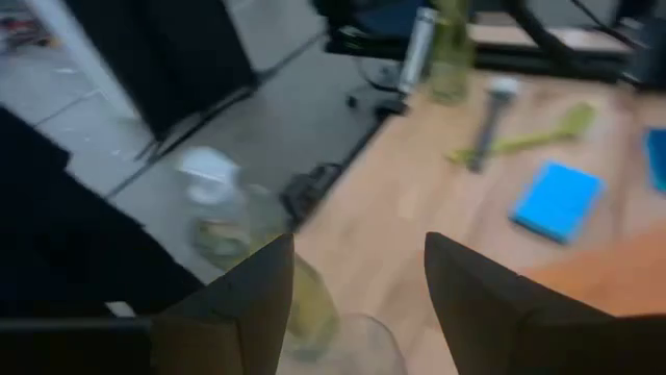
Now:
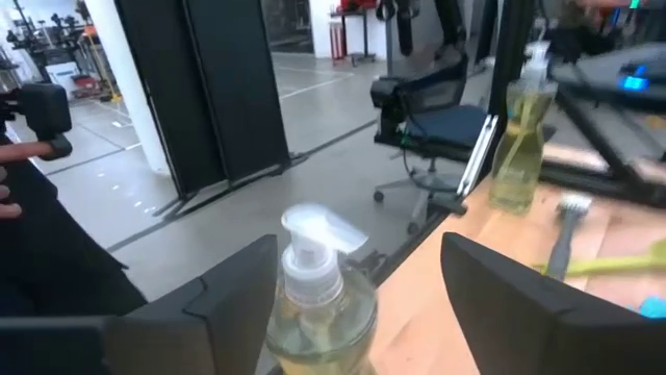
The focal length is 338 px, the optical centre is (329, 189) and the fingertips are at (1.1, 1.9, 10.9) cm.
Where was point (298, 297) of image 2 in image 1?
[212, 217]
